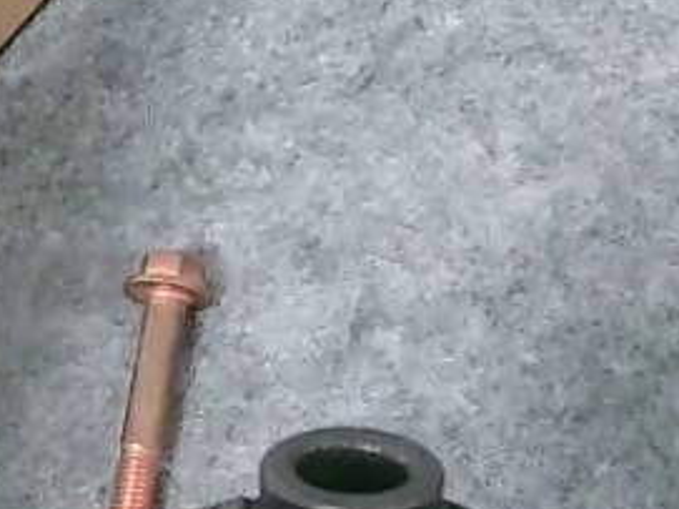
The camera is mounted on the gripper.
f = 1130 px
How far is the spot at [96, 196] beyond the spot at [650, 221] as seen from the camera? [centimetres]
5.0 cm.
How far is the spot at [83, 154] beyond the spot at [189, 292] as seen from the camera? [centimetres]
4.5 cm.
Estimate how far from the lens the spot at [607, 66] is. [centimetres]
It's 27.2 cm away.
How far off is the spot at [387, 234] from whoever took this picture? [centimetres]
It's roughly 26.8 cm from the lens.
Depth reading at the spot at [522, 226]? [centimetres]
Estimated at 25.8 cm.
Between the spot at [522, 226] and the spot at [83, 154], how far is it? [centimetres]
About 12.2 cm.
